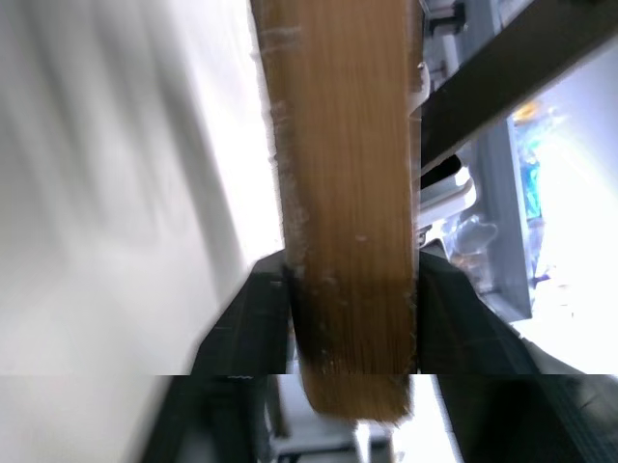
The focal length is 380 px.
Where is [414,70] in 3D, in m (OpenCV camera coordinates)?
(0.020, -0.031, 0.072)

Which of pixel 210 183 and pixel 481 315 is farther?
pixel 210 183

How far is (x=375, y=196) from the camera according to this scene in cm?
7.6

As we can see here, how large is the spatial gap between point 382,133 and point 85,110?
15.8cm

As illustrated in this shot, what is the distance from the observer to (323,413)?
0.094 metres

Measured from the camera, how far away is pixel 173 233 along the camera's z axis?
0.777 feet

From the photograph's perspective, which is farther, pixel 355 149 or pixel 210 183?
pixel 210 183

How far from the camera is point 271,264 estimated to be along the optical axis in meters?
0.089

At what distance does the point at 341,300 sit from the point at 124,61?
200 mm

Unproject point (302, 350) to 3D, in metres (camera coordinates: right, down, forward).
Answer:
(-0.001, 0.028, 0.089)

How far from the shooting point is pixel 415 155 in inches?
2.93

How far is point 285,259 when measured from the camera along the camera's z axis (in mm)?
84

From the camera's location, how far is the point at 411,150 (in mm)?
74

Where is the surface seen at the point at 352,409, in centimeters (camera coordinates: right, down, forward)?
(1.1, 4.3, 9.2)

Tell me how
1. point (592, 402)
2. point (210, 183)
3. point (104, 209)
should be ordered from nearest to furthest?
point (592, 402) → point (104, 209) → point (210, 183)

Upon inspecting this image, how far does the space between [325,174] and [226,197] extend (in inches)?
10.67

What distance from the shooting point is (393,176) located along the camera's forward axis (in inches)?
2.95

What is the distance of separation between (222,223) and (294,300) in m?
0.244

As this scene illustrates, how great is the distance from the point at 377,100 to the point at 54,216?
5.47 inches

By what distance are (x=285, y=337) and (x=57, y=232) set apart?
124mm

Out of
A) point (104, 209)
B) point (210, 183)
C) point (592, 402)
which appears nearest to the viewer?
point (592, 402)

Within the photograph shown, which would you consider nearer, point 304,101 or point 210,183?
point 304,101

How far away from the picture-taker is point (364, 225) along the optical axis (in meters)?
0.077
